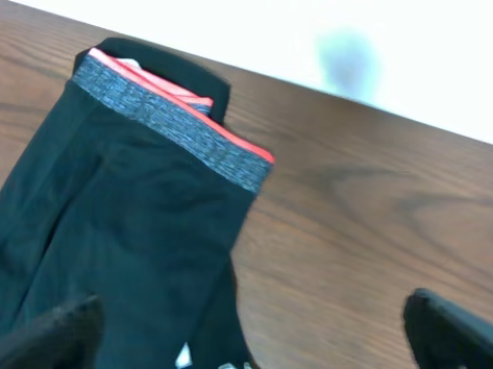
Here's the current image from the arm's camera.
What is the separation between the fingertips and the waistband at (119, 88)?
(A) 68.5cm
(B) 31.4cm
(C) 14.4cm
B
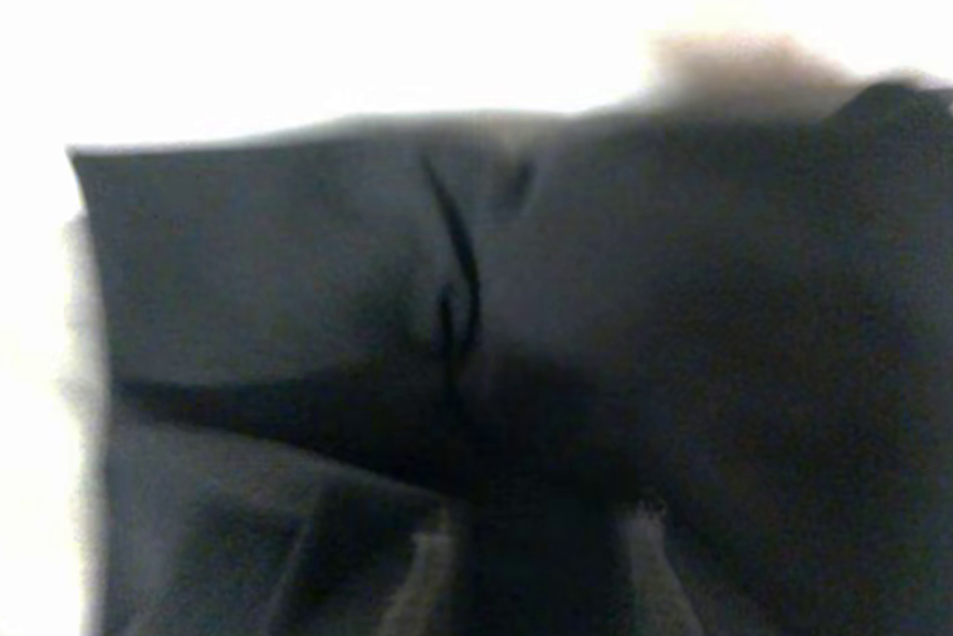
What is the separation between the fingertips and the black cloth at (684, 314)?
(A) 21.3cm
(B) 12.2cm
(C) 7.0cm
B
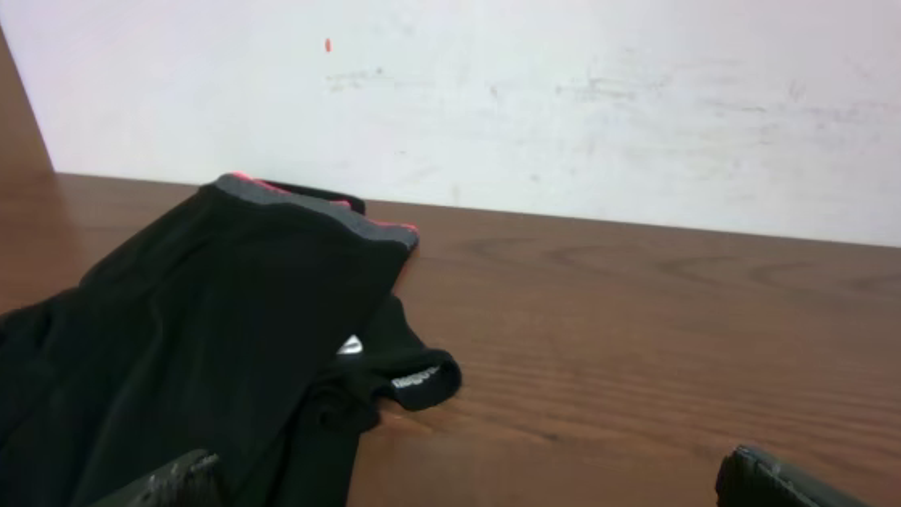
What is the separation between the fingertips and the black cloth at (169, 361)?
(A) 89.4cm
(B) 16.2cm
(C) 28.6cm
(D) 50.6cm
C
